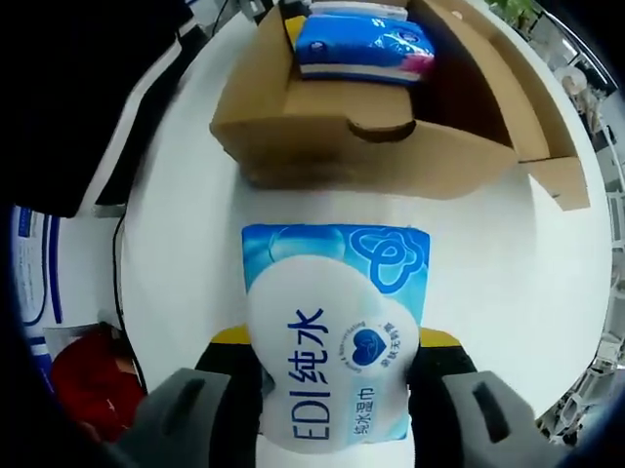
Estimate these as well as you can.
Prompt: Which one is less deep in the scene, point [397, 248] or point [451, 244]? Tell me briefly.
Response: Comparing point [397, 248] with point [451, 244], the nearer to the camera is point [397, 248].

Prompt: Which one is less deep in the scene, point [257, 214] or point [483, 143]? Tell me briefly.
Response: Comparing point [257, 214] with point [483, 143], the nearer to the camera is point [483, 143].

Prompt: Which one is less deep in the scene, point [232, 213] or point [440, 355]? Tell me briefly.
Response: Comparing point [232, 213] with point [440, 355], the nearer to the camera is point [440, 355].

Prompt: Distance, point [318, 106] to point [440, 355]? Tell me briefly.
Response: Straight-line distance, point [318, 106] to point [440, 355]: 215 mm.

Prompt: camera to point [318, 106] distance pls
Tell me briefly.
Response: Point [318, 106] is at a depth of 171 mm.

